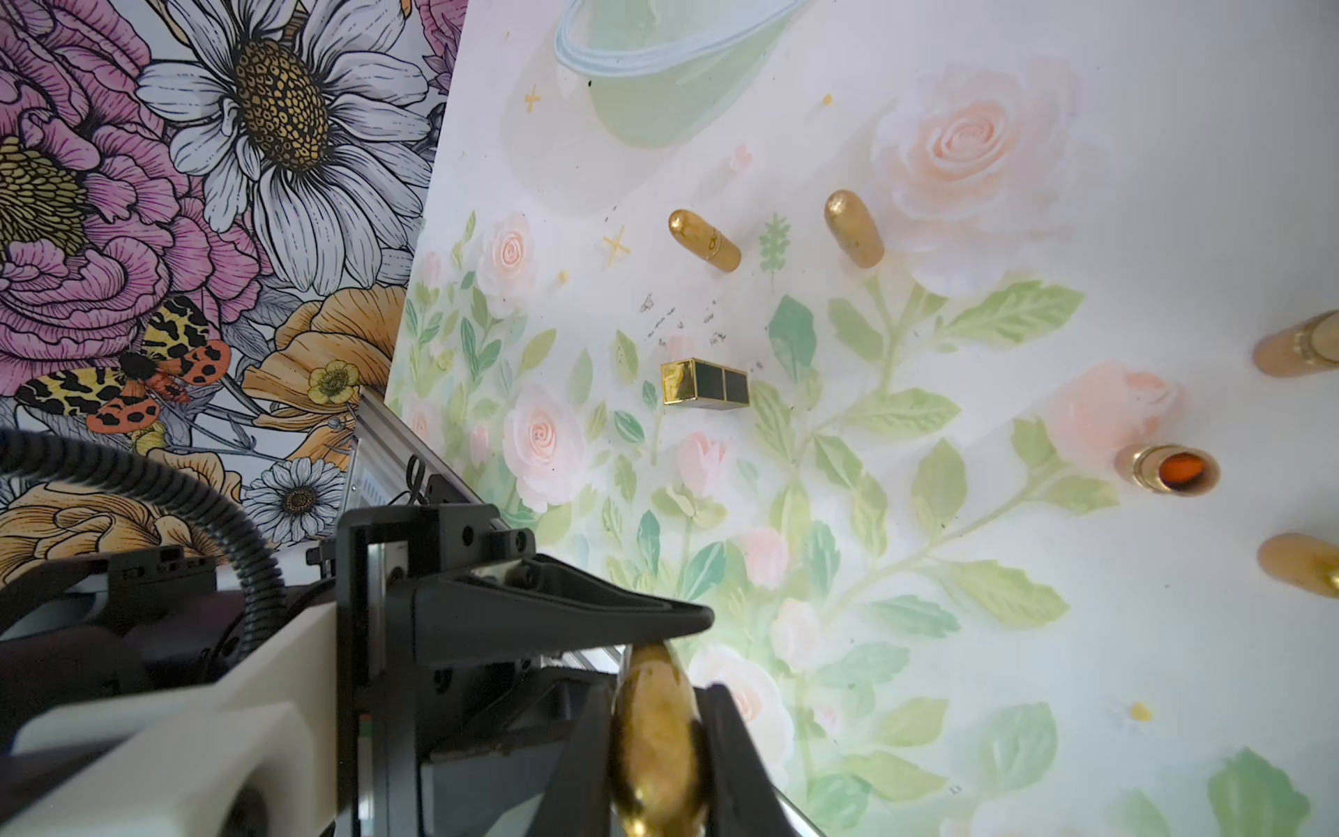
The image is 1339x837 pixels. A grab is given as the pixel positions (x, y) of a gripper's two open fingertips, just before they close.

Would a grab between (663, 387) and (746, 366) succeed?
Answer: Yes

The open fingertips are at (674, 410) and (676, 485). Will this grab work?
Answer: No

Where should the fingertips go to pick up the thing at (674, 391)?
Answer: [[701, 424], [702, 346]]

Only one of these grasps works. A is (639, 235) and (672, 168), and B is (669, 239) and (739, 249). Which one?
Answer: B

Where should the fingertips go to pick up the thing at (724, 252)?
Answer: [[684, 273], [723, 204]]

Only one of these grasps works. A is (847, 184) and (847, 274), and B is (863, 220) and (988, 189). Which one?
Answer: A

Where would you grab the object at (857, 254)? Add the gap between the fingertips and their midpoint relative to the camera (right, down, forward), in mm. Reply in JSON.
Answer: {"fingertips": [[803, 237], [911, 220]], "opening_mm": 54, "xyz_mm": [105, -103, 250]}

